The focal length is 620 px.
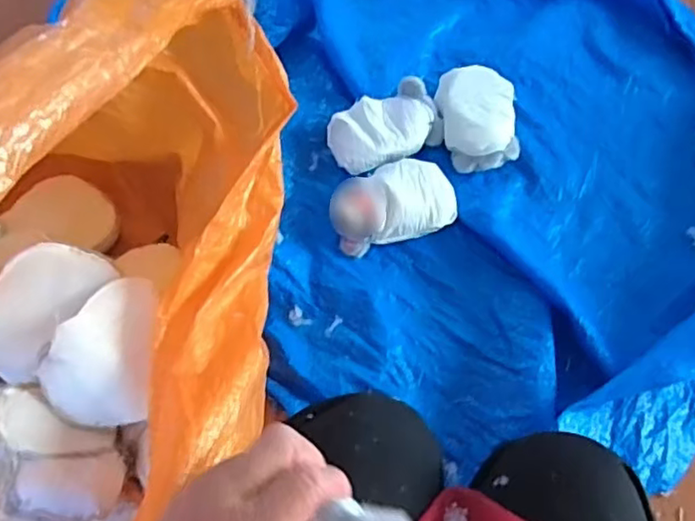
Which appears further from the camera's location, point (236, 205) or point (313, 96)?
point (313, 96)

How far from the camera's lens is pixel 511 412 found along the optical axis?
755mm

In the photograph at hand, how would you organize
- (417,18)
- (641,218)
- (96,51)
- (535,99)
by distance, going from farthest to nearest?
(417,18)
(535,99)
(641,218)
(96,51)

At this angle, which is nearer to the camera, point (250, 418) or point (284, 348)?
point (250, 418)

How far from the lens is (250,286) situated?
79.7 cm

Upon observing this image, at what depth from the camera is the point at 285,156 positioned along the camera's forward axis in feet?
3.258

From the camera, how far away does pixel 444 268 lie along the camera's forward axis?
914 millimetres

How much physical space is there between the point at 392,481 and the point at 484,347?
0.403 metres

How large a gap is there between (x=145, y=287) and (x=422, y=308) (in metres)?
0.366

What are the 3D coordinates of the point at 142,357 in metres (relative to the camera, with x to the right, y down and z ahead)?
(-0.240, 0.114, 0.750)

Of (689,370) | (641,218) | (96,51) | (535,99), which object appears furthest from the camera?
(535,99)

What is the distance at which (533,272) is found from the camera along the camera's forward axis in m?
0.856

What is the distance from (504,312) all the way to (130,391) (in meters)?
0.484

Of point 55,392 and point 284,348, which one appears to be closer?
point 55,392

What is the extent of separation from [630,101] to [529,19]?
244mm

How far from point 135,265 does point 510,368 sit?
1.684 feet

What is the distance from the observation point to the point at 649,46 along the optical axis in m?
1.044

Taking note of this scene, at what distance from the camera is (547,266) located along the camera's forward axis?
871 mm

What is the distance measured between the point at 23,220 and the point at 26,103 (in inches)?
19.62

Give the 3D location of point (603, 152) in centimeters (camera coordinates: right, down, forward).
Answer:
(41.6, -17.5, 98.3)

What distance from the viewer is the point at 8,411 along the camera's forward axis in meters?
0.685

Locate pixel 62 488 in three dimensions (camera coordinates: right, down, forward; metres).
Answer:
(-0.297, 0.238, 0.671)

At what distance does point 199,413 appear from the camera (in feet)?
2.103
